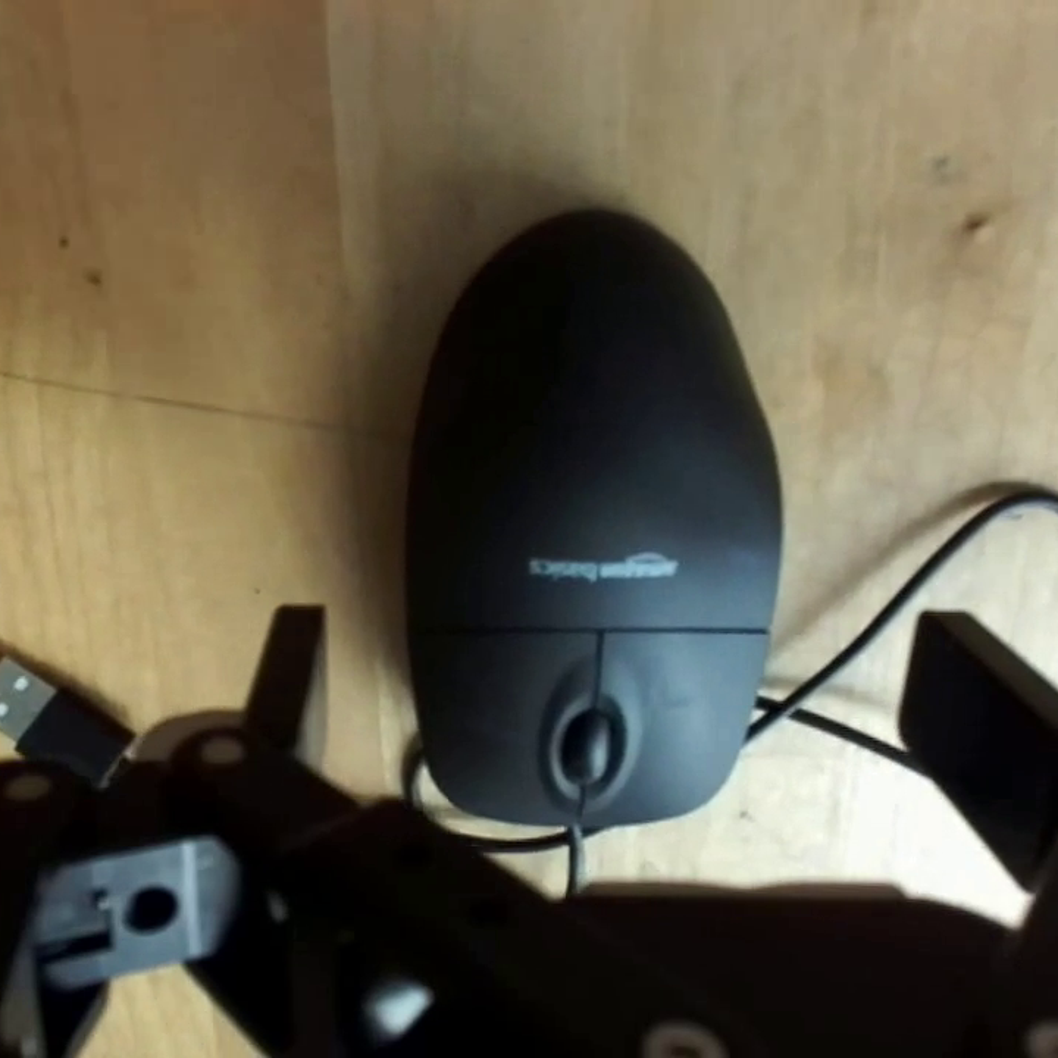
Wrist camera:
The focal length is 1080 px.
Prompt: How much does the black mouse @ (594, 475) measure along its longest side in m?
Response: 0.102 m

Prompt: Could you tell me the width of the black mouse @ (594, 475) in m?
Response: 0.058 m

